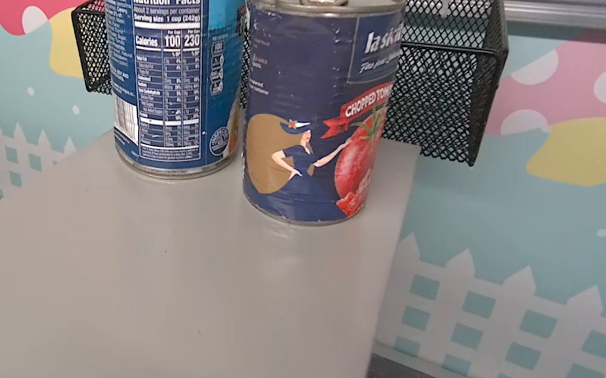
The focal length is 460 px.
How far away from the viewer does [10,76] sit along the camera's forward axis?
2.271 feet

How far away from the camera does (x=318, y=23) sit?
20.5 cm

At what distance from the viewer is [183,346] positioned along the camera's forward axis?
18.0 cm

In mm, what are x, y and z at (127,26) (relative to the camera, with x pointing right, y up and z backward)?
(-94, 83, -232)

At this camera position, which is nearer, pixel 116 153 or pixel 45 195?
pixel 45 195

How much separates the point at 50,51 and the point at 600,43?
26.45 inches

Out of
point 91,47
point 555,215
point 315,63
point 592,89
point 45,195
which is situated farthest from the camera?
point 555,215

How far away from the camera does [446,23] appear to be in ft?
1.56

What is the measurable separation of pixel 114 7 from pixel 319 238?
0.527 ft

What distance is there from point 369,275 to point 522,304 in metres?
0.45

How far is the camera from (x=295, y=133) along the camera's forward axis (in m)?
0.23

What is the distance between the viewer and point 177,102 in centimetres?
25.2

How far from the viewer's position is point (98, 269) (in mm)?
205

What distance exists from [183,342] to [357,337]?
71 millimetres

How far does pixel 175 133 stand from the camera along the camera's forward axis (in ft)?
0.86

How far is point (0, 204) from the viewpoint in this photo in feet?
0.76

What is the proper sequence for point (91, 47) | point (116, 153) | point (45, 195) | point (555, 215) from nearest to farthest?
point (45, 195), point (116, 153), point (91, 47), point (555, 215)

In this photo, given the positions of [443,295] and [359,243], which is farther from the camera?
[443,295]

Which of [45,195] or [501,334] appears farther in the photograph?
[501,334]

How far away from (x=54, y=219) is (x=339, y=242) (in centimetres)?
15.2

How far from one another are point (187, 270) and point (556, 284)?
1.644ft

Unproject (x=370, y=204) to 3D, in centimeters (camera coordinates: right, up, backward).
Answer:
(3.5, -0.7, -28.5)

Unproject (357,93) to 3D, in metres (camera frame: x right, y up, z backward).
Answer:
(0.023, 0.042, -0.229)
